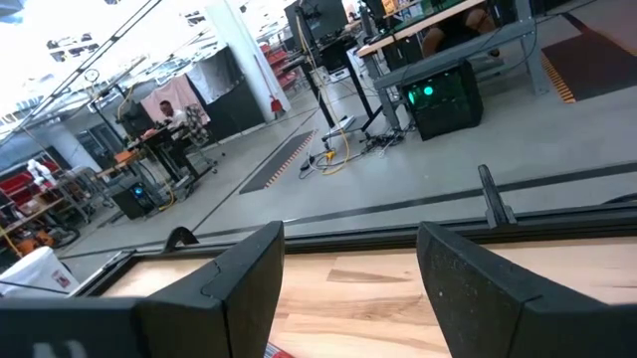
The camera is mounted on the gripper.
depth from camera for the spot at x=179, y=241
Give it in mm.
721 mm
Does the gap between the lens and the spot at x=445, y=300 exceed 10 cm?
Nope
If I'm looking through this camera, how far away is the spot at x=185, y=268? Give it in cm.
61.9 cm
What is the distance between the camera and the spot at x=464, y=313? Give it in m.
0.075 m
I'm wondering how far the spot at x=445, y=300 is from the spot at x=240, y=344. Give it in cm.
5.3 cm
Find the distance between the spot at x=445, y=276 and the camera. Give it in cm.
8.4 cm
